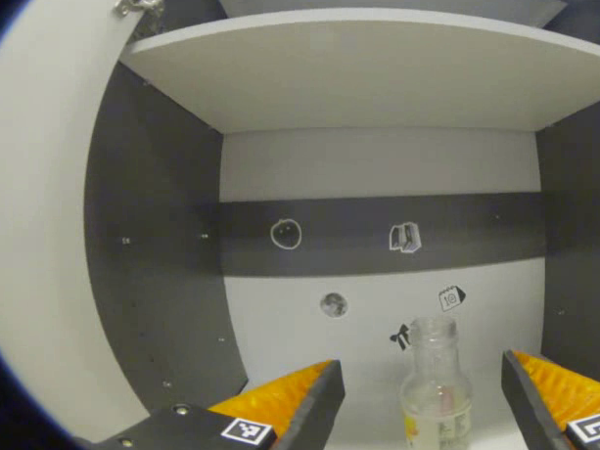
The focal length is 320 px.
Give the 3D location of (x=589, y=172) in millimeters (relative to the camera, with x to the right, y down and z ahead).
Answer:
(354, -72, 260)

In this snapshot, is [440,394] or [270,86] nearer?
[440,394]

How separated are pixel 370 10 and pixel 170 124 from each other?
251mm

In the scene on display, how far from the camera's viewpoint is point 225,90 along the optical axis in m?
0.313

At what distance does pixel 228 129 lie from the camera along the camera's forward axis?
0.447 meters

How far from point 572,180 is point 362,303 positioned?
36.4 centimetres

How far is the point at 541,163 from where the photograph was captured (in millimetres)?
374

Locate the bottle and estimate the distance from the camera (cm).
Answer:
[436,409], 20.1 cm

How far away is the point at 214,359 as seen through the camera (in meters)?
0.385

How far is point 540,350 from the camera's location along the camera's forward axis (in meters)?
0.385

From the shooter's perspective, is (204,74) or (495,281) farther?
(495,281)

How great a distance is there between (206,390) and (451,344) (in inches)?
11.92

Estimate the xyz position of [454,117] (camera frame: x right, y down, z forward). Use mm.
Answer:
(204, -170, 367)

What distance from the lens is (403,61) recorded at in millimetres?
235

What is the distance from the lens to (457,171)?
16.13 inches

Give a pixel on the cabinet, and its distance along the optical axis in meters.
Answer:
(381,71), 0.260 meters

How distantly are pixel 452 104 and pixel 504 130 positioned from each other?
0.510 feet

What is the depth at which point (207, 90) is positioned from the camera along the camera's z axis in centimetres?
30.9

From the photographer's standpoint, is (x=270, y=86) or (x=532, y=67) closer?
(x=532, y=67)
